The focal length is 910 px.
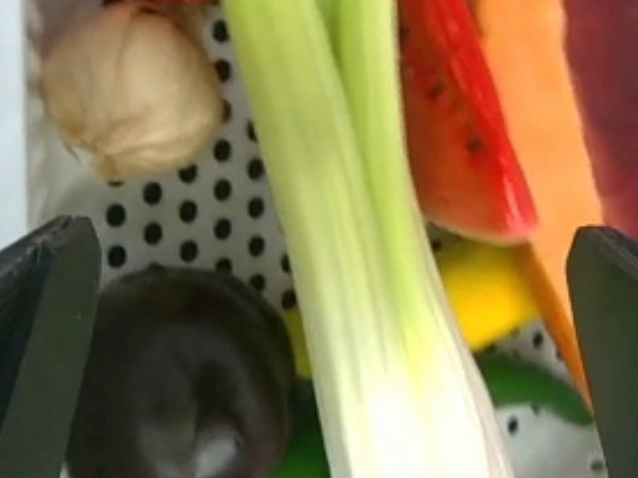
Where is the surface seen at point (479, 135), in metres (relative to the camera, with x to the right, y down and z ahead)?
(0.041, -0.026, 0.227)

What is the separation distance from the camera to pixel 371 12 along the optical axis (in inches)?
7.84

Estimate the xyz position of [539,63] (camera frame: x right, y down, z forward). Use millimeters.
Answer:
(65, -52, 263)

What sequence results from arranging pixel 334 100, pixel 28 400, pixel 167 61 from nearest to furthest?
pixel 28 400, pixel 334 100, pixel 167 61

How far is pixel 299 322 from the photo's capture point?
27.0 cm

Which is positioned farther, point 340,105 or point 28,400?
point 340,105

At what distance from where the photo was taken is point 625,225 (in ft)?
0.843

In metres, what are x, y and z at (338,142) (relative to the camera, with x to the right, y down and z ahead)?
(0.004, -0.022, 0.201)

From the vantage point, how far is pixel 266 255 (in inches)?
11.01

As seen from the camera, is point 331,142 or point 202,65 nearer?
point 331,142

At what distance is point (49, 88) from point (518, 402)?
0.604 feet

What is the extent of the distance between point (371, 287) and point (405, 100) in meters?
0.053

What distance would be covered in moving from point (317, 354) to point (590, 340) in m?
0.085

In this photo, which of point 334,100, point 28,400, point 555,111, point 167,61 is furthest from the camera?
point 555,111

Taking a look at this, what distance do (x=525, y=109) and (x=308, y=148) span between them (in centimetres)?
8.8

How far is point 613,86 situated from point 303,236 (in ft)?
0.388

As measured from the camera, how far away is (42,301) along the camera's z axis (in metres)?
0.127

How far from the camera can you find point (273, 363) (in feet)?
0.757

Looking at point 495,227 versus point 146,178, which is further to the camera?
point 146,178

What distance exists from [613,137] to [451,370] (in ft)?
0.291

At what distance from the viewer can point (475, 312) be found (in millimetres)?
271

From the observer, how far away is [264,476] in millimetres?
234

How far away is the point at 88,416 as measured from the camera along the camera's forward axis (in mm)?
216
